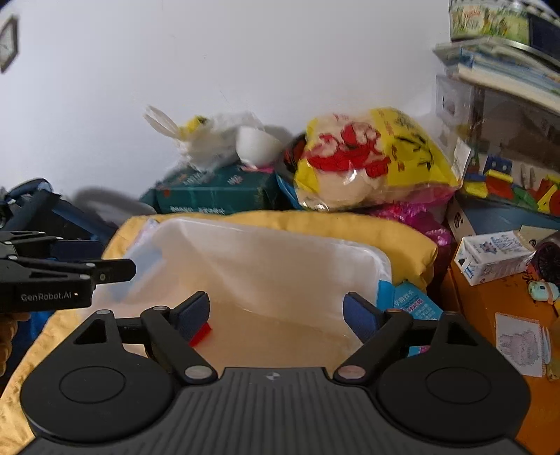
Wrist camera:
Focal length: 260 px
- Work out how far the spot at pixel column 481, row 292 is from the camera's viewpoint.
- 22.9 cm or so.
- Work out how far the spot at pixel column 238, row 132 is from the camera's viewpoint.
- 51.5 cm or so.
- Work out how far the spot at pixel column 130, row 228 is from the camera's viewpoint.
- 49.5 cm or so.
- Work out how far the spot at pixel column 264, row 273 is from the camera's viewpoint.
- 31.0 cm or so.
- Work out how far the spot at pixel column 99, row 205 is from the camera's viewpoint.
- 93.5 cm or so.
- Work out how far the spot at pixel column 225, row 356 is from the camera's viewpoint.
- 29.9 cm or so.
